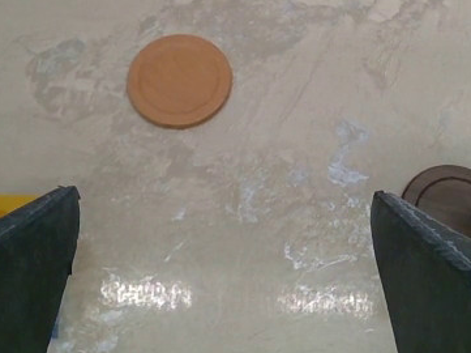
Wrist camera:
**Question:** How wide is the tan coaster seen at (182, 73) from the gripper's point of view? (Unit: millimetres) Tell me briefly.
**Answer:** Around 88mm across.

**Question:** Distance of the tan coaster seen at (182, 73) from the lens? (Unit: millimetres) Tell me briefly.
**Answer:** Depth: 441mm.

**Question:** Camera-to-dark brown coaster seen at (459, 198) range? (Unit: millimetres) Answer in a sentence.
**Answer:** Its depth is about 399mm.

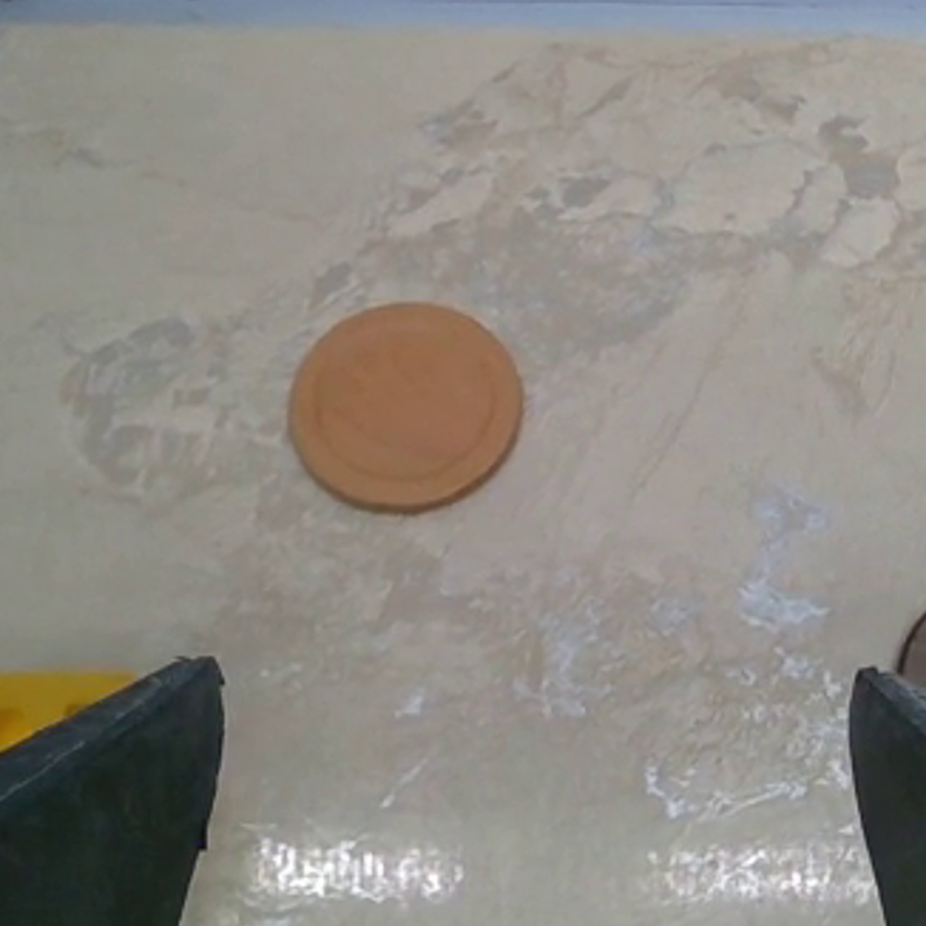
**Question:** Distance of the tan coaster seen at (410, 401) from the lens? (Unit: millimetres) Tell me briefly.
**Answer:** Depth: 429mm.

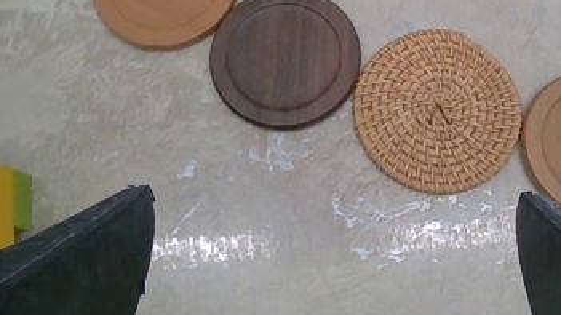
**Question:** Distance of the woven disc seen at (438, 104) from the lens? (Unit: millimetres) Tell me briefly.
**Answer:** Depth: 365mm.

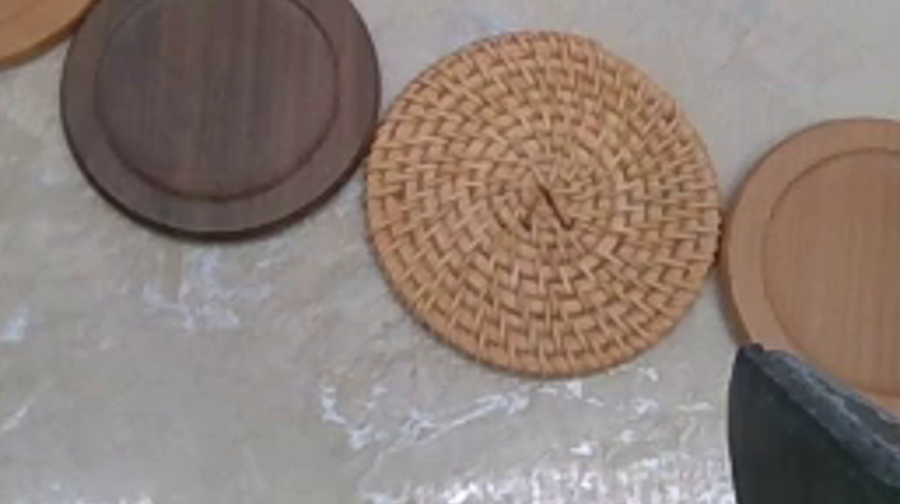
**Question:** Distance of the tan wood coaster seen at (541, 190) from the lens? (Unit: millimetres) Tell me briefly.
**Answer:** Depth: 379mm.

